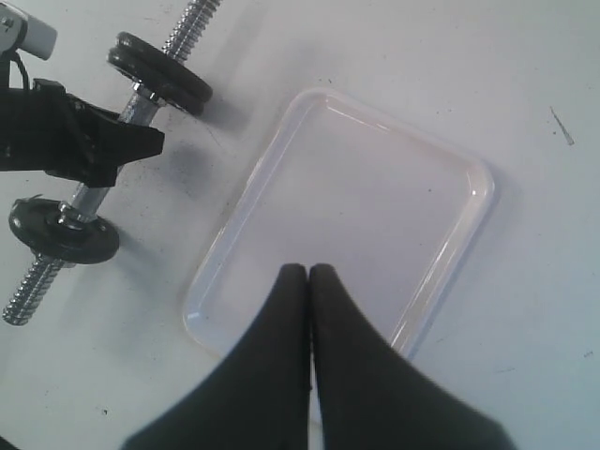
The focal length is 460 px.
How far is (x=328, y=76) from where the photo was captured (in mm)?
466

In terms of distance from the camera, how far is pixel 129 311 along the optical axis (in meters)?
0.455

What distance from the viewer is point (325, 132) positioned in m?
0.454

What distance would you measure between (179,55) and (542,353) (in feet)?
1.347

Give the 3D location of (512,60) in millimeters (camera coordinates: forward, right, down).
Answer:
(434, 198, -132)

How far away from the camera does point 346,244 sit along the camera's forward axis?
42.7 cm

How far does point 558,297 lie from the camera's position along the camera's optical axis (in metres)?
0.385

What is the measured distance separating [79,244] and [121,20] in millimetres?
274

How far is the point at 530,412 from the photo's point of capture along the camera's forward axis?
37.2 centimetres

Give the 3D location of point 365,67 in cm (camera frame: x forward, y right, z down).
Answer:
(46.0, 6.6, -13.4)

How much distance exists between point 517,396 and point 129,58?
0.420 m

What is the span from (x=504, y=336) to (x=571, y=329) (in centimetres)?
5.1

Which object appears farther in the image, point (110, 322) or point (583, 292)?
point (110, 322)

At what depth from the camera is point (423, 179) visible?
0.426m

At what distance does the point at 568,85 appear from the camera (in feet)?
1.376

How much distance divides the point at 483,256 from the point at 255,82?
10.93 inches

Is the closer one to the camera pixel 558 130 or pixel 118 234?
pixel 558 130

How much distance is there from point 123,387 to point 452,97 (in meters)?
0.413

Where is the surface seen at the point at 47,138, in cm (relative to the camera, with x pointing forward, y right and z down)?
(34.8, -18.8, -4.8)

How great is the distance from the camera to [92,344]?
0.455m
